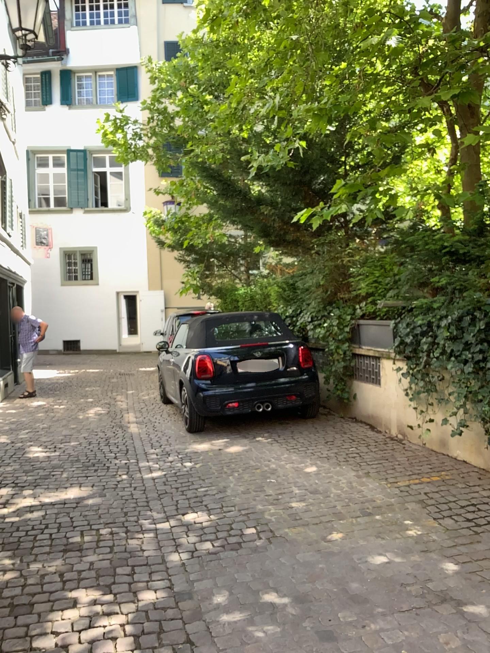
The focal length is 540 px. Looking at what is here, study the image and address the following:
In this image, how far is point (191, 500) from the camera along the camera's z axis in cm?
411

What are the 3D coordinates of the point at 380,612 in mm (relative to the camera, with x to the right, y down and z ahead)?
(617, 1322, 2502)

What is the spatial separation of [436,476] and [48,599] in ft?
9.87

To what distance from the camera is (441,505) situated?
3783 millimetres

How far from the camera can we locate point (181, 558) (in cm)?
314

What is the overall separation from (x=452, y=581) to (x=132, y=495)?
8.04 ft

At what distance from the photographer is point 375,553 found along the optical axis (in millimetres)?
3088

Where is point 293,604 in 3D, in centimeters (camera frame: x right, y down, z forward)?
(23, 134, 260)

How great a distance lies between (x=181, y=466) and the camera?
4.94 metres

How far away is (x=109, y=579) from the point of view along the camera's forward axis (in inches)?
114

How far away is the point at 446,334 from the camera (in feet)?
15.0

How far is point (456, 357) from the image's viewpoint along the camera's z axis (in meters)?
4.54

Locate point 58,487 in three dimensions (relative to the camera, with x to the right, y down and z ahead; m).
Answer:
(-1.54, 1.34, 4.47)

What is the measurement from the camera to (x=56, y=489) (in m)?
4.41
